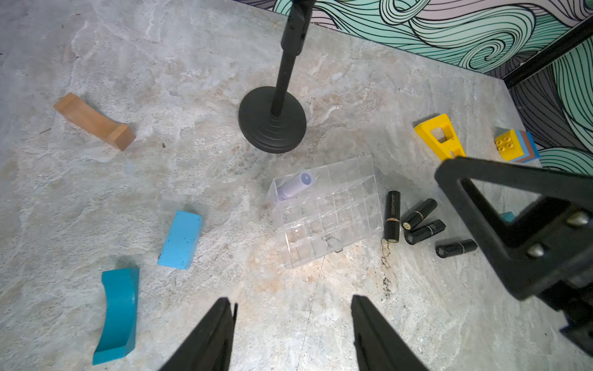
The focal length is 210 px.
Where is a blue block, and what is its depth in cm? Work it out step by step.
Pixel: (181, 239)
Opposite edges: (168, 235), (196, 246)
Apparent size = √((196 - 168)² + (246 - 235)²) = 30 px
Actual size ≈ 3.2 cm
Depth = focal length × actual size / apparent size = 210 × 3.2 / 30 = 22.4 cm
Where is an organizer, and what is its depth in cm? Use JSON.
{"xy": [324, 213], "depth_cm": 32.1}
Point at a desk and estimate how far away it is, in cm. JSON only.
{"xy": [144, 58], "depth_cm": 32.0}
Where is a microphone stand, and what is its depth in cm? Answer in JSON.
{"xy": [272, 128], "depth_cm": 32.3}
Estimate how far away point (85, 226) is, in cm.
23.6
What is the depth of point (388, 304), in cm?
30.7
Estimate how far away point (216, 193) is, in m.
0.287
